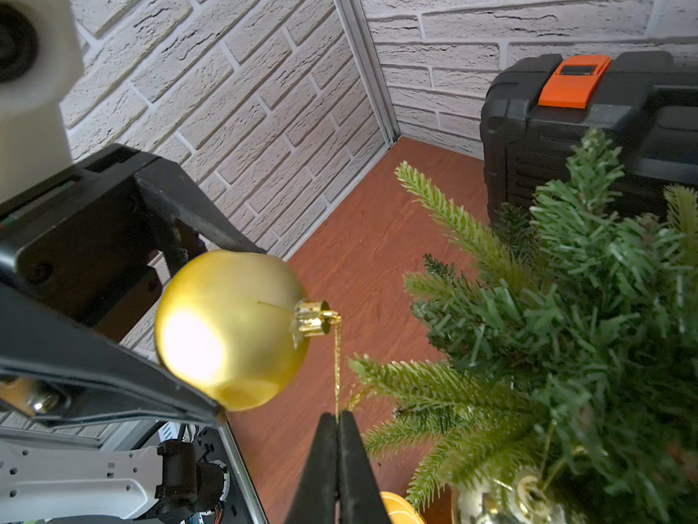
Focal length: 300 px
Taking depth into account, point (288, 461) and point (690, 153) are 586 mm apart.
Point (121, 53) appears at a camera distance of 439 mm.
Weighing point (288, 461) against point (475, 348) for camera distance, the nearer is point (475, 348).
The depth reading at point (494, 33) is 493 mm.
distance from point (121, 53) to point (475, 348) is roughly 602 mm
